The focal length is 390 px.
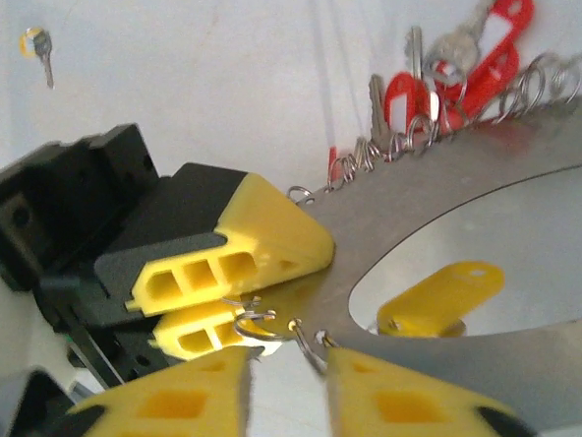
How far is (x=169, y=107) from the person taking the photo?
29.1 centimetres

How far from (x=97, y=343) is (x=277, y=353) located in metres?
0.148

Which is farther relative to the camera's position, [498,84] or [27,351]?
[498,84]

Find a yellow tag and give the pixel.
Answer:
(442,294)

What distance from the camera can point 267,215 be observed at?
0.401 feet

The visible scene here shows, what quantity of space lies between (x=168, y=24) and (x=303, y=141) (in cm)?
14.6

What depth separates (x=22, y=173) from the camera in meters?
0.118

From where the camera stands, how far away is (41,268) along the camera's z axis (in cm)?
12.2

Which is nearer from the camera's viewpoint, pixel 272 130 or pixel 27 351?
pixel 27 351

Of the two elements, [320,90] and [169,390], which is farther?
[320,90]

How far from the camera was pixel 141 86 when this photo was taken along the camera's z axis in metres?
0.306

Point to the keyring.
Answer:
[422, 131]

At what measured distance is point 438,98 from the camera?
18.8cm

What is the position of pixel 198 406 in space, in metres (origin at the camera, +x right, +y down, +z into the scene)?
(-0.017, 0.034, 0.069)

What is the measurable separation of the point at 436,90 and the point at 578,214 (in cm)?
8.4

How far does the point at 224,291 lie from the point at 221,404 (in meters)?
0.058

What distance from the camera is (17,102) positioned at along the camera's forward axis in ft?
1.372

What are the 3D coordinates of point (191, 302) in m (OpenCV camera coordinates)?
(-0.032, 0.027, 0.121)

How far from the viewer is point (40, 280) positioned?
12.1 centimetres
